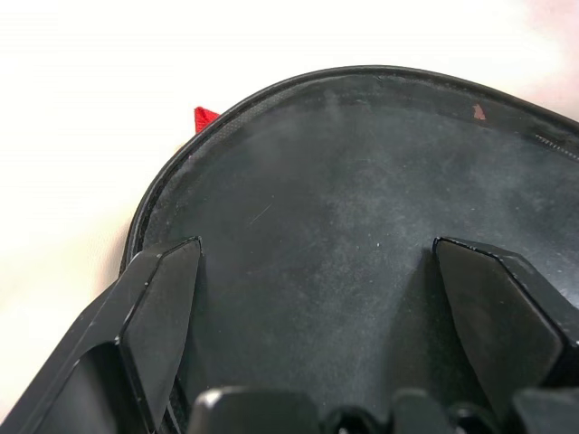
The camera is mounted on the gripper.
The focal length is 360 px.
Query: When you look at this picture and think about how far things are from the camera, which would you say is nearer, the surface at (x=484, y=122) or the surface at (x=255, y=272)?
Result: the surface at (x=255, y=272)
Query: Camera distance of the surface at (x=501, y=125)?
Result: 13.3 cm
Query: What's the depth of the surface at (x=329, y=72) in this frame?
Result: 14.5 cm
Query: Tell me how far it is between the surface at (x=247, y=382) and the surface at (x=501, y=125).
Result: 12.6 cm
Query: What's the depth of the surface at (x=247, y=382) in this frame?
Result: 8.8 cm
